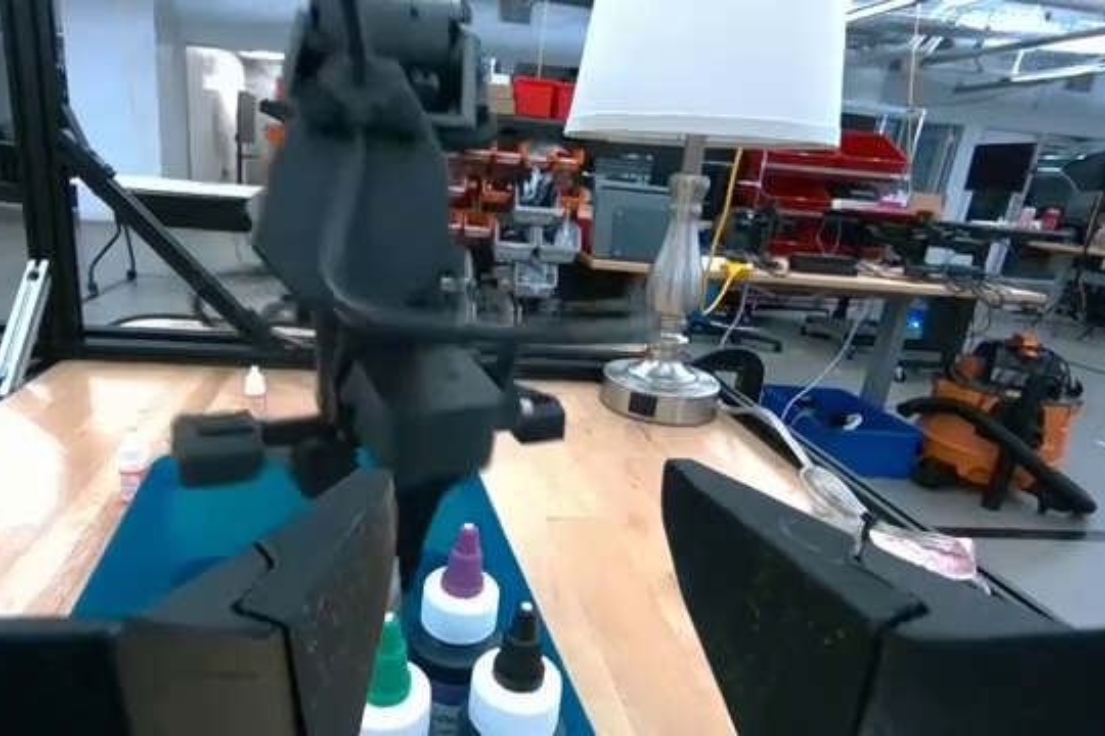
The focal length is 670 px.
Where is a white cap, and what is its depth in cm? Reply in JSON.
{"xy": [457, 620], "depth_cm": 22.8}
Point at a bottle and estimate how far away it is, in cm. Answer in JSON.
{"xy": [398, 698], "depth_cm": 18.7}
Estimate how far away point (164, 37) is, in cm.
433.3
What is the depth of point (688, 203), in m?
0.670
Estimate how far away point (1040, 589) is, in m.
1.911
